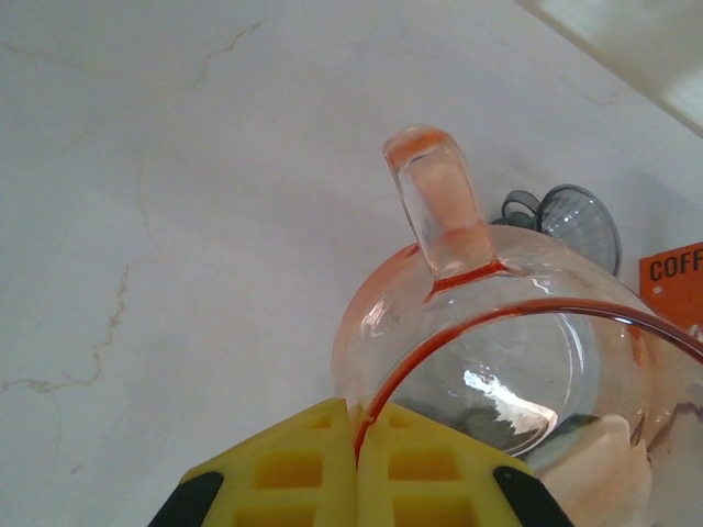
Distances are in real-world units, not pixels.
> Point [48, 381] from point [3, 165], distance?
~150 millimetres
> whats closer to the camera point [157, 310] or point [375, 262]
point [157, 310]
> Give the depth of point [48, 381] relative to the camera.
~280 millimetres
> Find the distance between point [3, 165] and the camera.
~292 millimetres
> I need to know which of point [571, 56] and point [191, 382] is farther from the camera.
point [571, 56]
